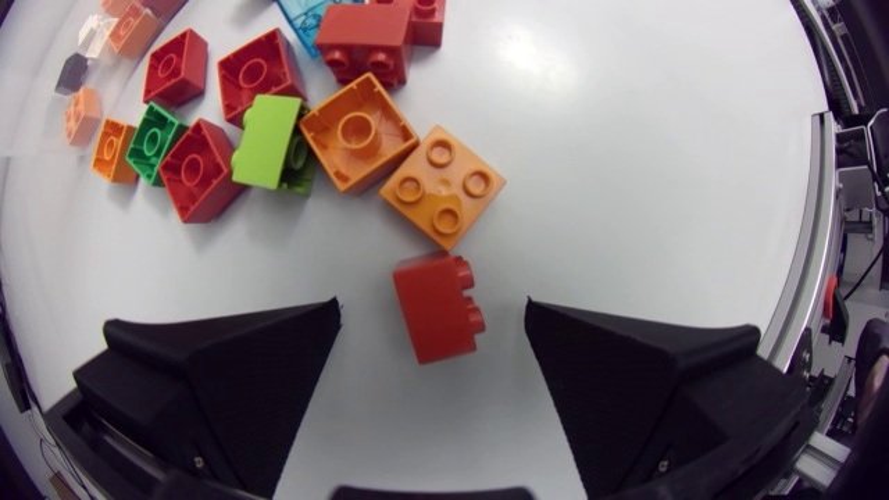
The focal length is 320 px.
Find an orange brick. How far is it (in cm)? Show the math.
Pixel: (442, 188)
Opposite edges: (407, 157), (477, 216)
Apparent size = √((477 - 407)² + (216 - 157)²) = 92 px
True size ≈ 3.1 cm
Distance = focal length × true size / apparent size = 320 × 3.1 / 92 = 10.8 cm
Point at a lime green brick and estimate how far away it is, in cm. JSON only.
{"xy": [272, 165], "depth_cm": 9.1}
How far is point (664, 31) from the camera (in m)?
0.12
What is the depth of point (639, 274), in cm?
12.6
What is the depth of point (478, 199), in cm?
10.5
